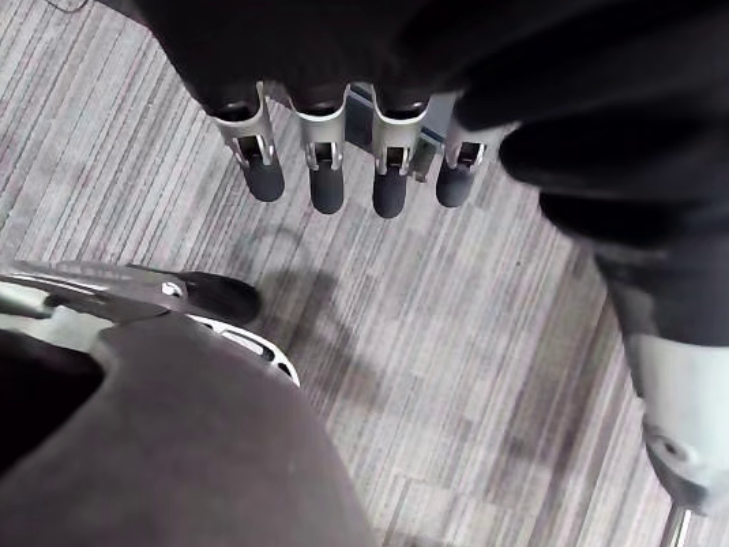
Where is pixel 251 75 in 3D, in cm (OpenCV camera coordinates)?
(-2.3, -3.9, 8.7)

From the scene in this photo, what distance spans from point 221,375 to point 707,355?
0.361ft

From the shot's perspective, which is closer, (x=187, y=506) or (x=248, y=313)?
(x=187, y=506)

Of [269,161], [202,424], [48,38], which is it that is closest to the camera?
[202,424]

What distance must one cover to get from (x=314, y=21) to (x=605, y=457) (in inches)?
36.02

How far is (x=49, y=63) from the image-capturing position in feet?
1.719

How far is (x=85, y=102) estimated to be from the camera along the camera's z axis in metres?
0.533

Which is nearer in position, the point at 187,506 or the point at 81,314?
the point at 187,506

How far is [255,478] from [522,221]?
0.727m

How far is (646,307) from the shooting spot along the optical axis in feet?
0.250

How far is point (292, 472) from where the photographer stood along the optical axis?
0.322ft

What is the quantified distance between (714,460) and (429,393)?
1.926ft

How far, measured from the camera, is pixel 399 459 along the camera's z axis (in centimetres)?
63.5

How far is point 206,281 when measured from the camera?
0.547 meters

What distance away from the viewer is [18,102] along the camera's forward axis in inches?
20.19

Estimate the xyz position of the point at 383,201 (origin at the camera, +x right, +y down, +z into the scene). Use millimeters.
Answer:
(9, -31, 183)

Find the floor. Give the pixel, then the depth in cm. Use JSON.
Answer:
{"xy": [64, 145], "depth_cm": 52.5}

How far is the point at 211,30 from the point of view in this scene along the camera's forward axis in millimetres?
76
